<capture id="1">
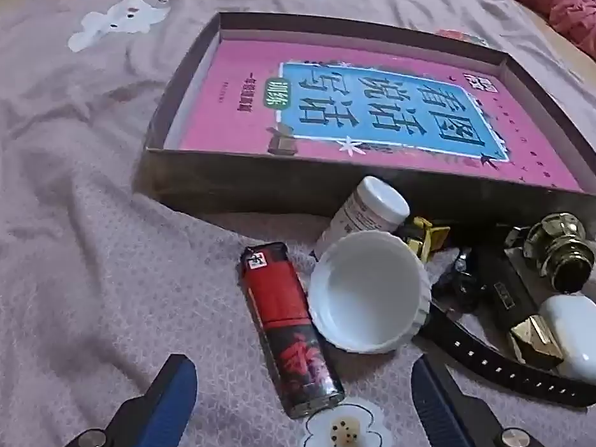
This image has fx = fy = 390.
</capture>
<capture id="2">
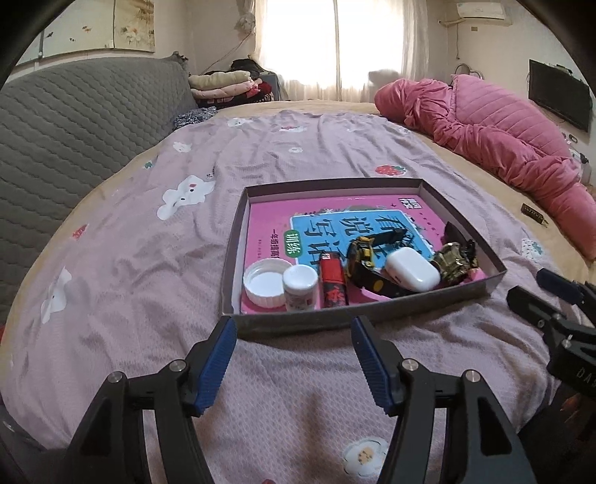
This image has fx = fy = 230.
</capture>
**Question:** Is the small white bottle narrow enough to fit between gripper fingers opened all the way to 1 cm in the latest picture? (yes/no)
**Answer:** no

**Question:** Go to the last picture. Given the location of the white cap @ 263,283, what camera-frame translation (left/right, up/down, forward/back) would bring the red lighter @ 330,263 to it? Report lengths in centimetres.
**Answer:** 6.4 to the left, 1.9 down, 1.7 back

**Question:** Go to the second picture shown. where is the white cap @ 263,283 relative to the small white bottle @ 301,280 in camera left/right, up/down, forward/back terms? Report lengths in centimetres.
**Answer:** 3.4 to the left, 0.7 down, 4.3 forward

